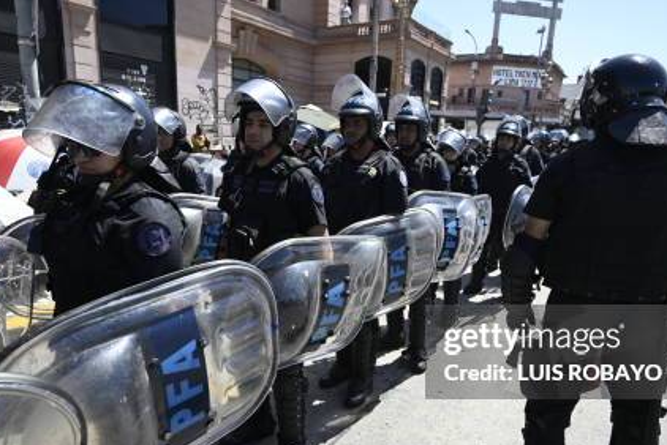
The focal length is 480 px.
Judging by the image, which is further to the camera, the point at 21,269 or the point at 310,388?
the point at 310,388

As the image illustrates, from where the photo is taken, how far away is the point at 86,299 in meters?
1.68

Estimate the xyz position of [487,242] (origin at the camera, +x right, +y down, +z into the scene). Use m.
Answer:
(1.92, 0.25, 5.98)

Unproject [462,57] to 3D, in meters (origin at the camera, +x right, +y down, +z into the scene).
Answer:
(14.36, -18.29, 54.37)

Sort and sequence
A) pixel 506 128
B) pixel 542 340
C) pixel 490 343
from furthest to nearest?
1. pixel 506 128
2. pixel 490 343
3. pixel 542 340

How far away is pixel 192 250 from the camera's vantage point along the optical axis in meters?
4.25

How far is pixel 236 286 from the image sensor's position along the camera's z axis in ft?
5.72

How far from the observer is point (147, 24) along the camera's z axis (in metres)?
13.6

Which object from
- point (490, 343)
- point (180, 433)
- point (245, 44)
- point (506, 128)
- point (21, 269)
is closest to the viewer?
point (180, 433)

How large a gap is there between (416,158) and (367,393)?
2.14 m

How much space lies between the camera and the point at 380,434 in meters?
2.90

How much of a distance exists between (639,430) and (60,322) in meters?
2.29

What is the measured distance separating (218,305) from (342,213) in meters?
1.76

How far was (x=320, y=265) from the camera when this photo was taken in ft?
7.73

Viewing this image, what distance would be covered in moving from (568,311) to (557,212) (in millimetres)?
438

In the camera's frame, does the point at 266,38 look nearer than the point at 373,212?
No

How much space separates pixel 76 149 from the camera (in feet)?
5.60

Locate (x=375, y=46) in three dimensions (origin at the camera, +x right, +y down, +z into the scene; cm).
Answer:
(122, -506, 1413)

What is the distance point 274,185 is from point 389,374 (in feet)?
6.38

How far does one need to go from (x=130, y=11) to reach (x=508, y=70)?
1215 inches

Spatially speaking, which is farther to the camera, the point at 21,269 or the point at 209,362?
the point at 21,269

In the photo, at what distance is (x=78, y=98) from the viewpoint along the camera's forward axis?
1.70 meters

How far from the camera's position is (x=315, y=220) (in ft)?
8.18
